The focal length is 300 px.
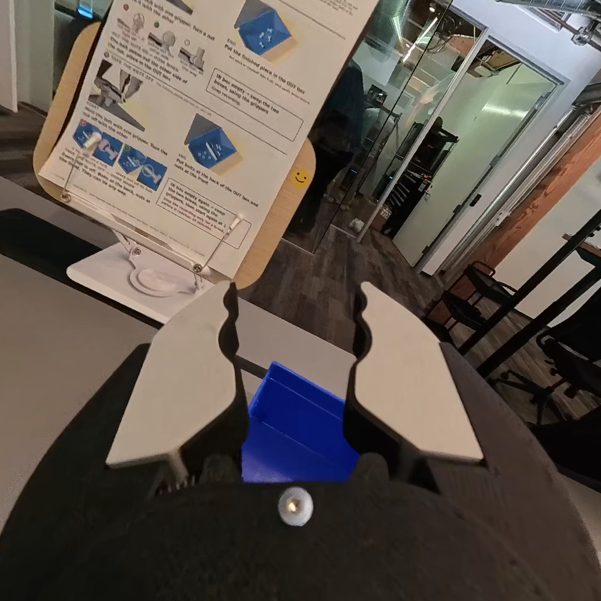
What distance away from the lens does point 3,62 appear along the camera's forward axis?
2.27 meters

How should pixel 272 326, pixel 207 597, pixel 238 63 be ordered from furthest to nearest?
pixel 272 326 → pixel 238 63 → pixel 207 597

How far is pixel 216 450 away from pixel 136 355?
3.8 cm

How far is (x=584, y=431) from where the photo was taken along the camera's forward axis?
70.5 centimetres

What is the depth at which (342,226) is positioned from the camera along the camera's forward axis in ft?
13.90

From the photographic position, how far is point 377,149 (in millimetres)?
3534

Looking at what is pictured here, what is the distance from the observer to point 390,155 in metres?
3.63

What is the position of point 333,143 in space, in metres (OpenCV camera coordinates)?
(0.275, -1.307, 2.466)

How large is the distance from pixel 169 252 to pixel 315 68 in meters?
0.29

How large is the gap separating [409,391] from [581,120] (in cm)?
509.3

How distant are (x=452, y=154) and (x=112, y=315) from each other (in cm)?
500.5

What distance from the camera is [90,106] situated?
1.255 ft

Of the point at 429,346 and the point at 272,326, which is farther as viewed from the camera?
the point at 272,326

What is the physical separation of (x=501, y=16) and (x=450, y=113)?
1745mm

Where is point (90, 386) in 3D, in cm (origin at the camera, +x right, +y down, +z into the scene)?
(-25.3, 10.4, 35.9)

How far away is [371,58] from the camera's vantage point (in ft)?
10.88

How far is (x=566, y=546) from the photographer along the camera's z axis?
0.05m

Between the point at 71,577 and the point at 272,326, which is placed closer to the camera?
the point at 71,577

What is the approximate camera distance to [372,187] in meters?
3.89

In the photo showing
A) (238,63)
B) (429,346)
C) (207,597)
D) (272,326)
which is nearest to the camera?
(207,597)

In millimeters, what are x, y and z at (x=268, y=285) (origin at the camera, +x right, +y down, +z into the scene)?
(-225, -110, 2121)

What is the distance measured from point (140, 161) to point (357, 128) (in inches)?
97.54
